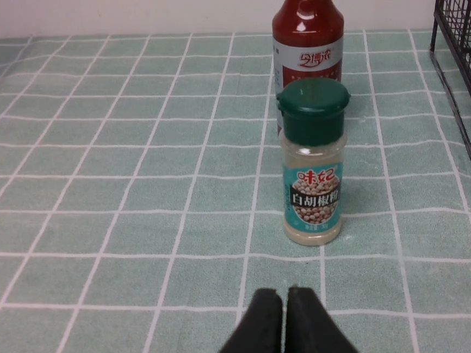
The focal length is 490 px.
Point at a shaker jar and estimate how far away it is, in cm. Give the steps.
Pixel: (311, 162)
Opposite edges: (283, 161), (342, 161)
Apparent size = 342 − 283 = 59 px
Actual size ≈ 3.3 cm
Depth = focal length × actual size / apparent size = 490 × 3.3 / 59 = 27.4 cm
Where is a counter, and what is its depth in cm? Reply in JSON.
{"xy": [85, 228], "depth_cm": 33.9}
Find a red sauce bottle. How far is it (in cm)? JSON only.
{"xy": [308, 48], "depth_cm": 33.3}
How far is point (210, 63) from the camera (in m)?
0.509
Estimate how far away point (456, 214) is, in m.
0.328
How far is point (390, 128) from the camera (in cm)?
40.5
